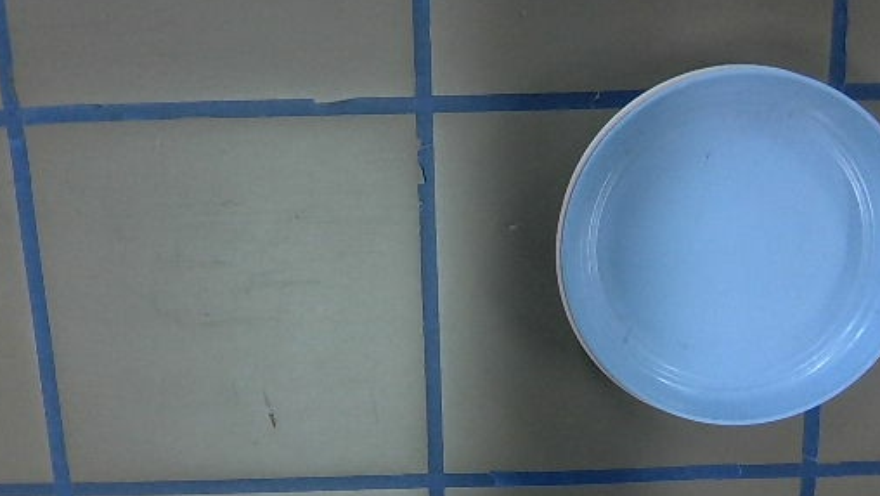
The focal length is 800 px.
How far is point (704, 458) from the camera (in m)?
0.524
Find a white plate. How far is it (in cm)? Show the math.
Position in the image: (740, 231)
Opposite edges: (739, 66), (739, 422)
Span in the image = 422 - 66 = 356 px
True span ≈ 21.0 cm
Distance = focal length * true span / span in the image = 800 * 21.0 / 356 = 47.2 cm
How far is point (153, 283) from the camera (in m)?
0.494
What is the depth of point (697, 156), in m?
0.475
